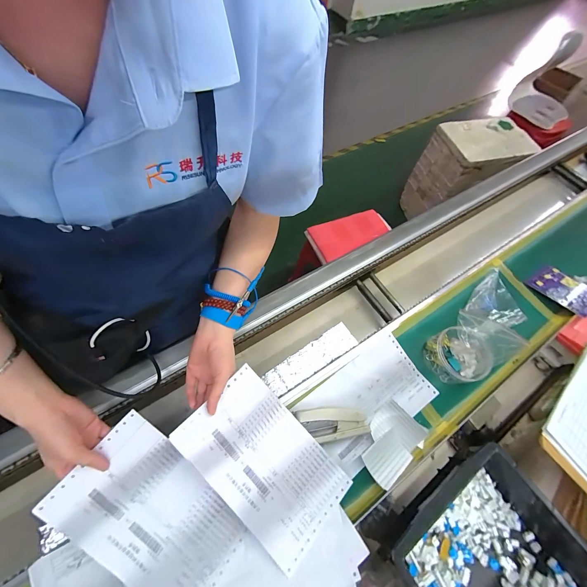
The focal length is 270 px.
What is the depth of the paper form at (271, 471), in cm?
38.4
